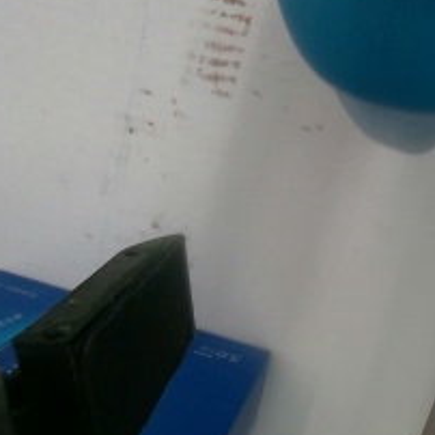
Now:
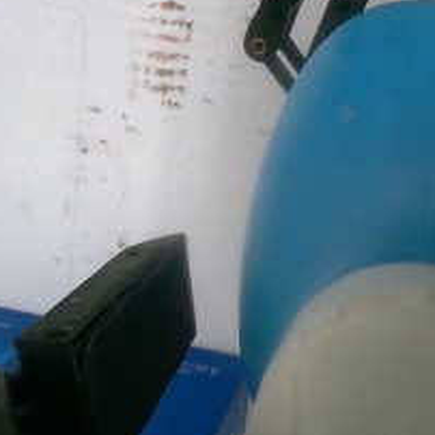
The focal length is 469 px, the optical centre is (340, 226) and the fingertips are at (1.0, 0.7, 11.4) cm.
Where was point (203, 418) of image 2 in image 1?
[223, 401]
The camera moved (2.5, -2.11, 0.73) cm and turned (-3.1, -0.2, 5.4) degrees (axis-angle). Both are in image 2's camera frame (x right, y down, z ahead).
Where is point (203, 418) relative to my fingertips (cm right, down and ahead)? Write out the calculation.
In image 1: (223, 401)
Lens distortion: small
With the camera's turn undone = (223, 401) rotated by (3.1, 0.2, -5.4) degrees = (242, 382)
Disparity in x = 242 - 203 = 39 px
Pixels from centre = 242 - 340 = -98 px
Depth = (focal length · move right - pixels from centre · move ahead) / disparity = (469 · 2.5 - (-98) · 0.73) / 39 = (1172.5 - (-71.54)) / 39 = 1244.04 / 39 = 31.9 cm
Right of the camera = (x - centre x) · depth / focal length = (203 - 340) · 31.9 / 469 = -9.3 cm
Down from the camera = (y - centre y) · depth / focal length = (418 - 226) · 31.9 / 469 = 13.1 cm
From the fingertips = (right, down, depth) - fingertips = (-9.3, 13.1, 31.9) - (1.0, 0.7, 11.4) = (-10.3, 12.4, 20.5) cm
Between the fingers? no
